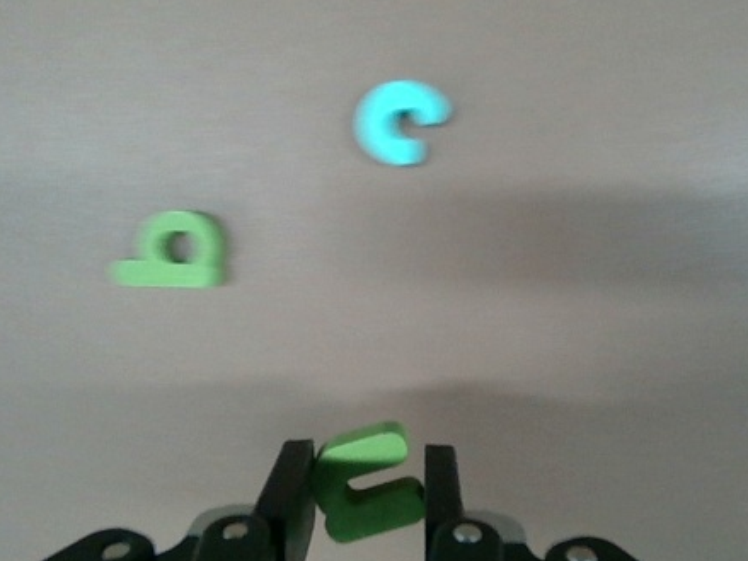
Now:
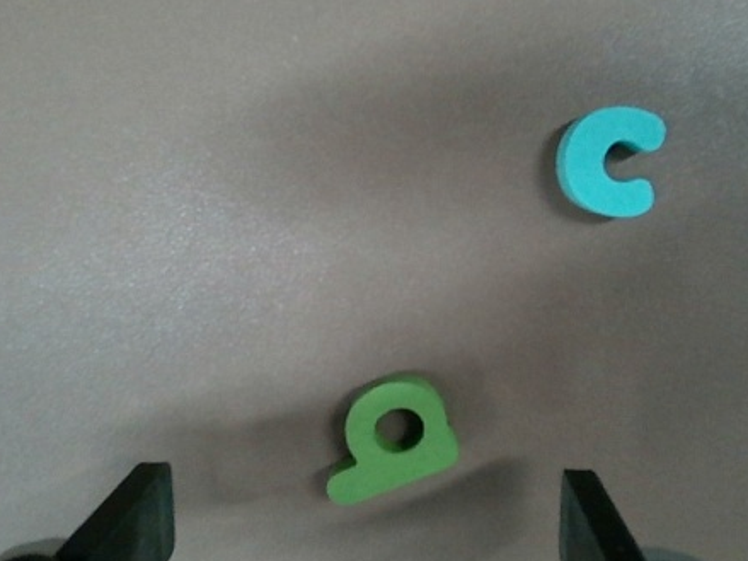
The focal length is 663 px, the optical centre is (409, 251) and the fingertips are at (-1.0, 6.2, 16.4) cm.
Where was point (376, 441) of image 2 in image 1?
[159, 248]
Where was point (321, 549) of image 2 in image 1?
[93, 309]
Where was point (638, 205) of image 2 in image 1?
[414, 157]
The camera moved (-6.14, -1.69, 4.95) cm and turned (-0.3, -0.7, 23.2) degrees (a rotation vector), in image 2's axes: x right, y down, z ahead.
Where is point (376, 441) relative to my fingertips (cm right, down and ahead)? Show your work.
In image 1: (159, 248)
Lens distortion: small
With the camera's turn undone = (159, 248) rotated by (0.3, 0.7, -23.2) degrees = (186, 341)
Disparity in x = 186 - 376 = -190 px
Pixels from centre = 186 - 409 = -223 px
Depth = (focal length · move right - pixels from centre · move ahead) / disparity = (663 · (-6.14) - (-223) · 4.95) / (-190) = (-4070.82 - (-1103.85)) / (-190) = -2966.97 / (-190) = 15.6 cm
Right of the camera = (x - centre x) · depth / focal length = (376 - 409) · 15.6 / 663 = -0.8 cm
Down from the camera = (y - centre y) · depth / focal length = (441 - 251) · 15.6 / 663 = 4.5 cm
Offset = (right, down, depth) - fingertips = (-0.8, 4.5, 15.6) - (-1.0, 6.2, 16.4) = (0.2, -1.7, -0.8) cm
Between the fingers? maybe
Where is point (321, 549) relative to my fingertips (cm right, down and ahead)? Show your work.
In image 1: (93, 309)
Lens distortion: small
With the camera's turn undone = (93, 309) rotated by (0.3, 0.7, -23.2) degrees = (150, 423)
Disparity in x = 150 - 321 = -171 px
Pixels from centre = 150 - 409 = -259 px
Depth = (focal length · move right - pixels from centre · move ahead) / disparity = (663 · (-6.14) - (-259) · 4.95) / (-171) = (-4070.82 - (-1282.05)) / (-171) = -2788.77 / (-171) = 16.3 cm
Right of the camera = (x - centre x) · depth / focal length = (321 - 409) · 16.3 / 663 = -2.2 cm
Down from the camera = (y - centre y) · depth / focal length = (549 - 251) · 16.3 / 663 = 7.3 cm
Offset = (right, down, depth) - fingertips = (-2.2, 7.3, 16.3) - (-1.0, 6.2, 16.4) = (-1.2, 1.1, -0.1) cm
Between the fingers? maybe
